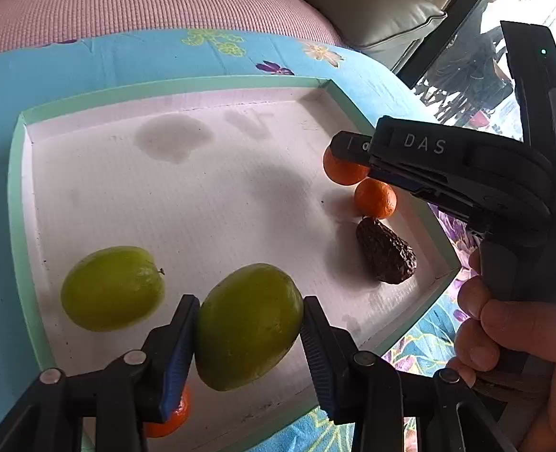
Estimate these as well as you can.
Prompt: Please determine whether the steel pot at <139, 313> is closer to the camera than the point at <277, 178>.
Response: Not in the image.

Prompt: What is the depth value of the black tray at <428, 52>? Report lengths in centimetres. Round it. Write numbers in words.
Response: No black tray in this image.

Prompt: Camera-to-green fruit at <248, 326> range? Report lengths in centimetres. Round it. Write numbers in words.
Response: Nine centimetres.

